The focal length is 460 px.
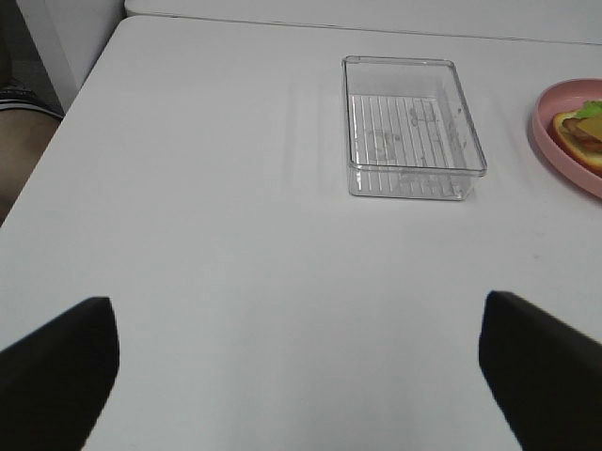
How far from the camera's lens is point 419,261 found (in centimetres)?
43.0

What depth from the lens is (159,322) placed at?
37.8 cm

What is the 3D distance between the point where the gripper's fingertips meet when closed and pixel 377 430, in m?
0.254

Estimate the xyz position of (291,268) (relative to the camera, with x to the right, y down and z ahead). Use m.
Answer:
(-0.007, 0.057, 0.418)

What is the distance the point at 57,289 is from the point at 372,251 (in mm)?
276

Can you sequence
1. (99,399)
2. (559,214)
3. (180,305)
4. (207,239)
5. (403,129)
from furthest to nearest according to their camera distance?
(403,129) > (559,214) > (207,239) > (180,305) > (99,399)

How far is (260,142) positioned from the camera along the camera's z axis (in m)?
0.525

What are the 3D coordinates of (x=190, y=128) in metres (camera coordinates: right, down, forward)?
(-0.125, -0.088, 0.534)

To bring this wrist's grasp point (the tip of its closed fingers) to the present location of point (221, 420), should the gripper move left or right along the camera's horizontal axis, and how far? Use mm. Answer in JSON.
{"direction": "left", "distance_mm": 55}

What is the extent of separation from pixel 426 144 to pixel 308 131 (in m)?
0.138

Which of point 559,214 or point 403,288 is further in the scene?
point 559,214

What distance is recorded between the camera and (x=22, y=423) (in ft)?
0.265

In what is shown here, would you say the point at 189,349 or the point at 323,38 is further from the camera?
the point at 323,38

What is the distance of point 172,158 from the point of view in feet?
1.643

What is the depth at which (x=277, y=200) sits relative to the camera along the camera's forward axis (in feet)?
1.544

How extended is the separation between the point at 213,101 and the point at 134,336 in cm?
30.7

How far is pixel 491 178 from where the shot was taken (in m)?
0.507

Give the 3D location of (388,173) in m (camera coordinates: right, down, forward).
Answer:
(0.087, -0.031, 0.457)

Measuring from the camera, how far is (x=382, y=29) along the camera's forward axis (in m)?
0.696

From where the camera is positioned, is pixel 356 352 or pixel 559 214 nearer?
pixel 356 352

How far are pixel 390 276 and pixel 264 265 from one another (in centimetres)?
11.4

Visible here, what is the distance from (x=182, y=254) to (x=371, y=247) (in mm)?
175

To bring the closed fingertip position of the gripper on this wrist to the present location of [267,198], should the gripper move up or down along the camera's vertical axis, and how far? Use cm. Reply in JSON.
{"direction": "up", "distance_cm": 3.8}

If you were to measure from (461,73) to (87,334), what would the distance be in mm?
629

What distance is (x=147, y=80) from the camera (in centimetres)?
58.8

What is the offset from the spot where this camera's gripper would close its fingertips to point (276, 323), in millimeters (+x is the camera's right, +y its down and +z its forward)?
(-19, 66, 261)

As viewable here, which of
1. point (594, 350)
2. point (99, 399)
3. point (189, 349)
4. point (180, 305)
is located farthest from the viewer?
point (180, 305)
